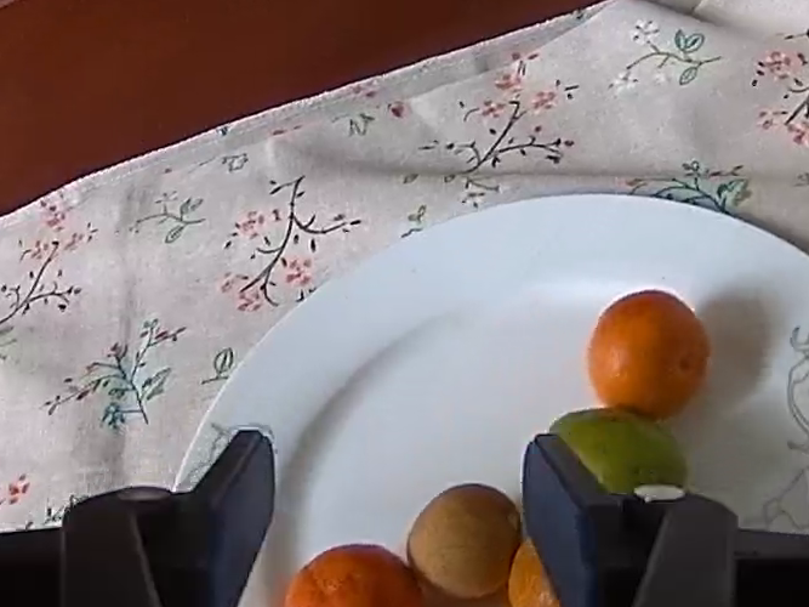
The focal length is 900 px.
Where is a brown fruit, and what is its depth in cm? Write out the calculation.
Location: (461, 545)
Edge pixels: (414, 522), (512, 555)
Apparent size = sqrt((512 - 414)^2 + (555 - 522)^2) = 103 px
True size ≈ 2.4 cm
Distance = focal length * true size / apparent size = 900 * 2.4 / 103 = 21.0 cm
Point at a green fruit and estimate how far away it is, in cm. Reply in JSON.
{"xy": [630, 452], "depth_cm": 20.1}
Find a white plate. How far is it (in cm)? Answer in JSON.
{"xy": [414, 380], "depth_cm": 26.3}
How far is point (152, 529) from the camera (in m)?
0.09
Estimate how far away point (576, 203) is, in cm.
27.8
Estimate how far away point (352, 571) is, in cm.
19.8
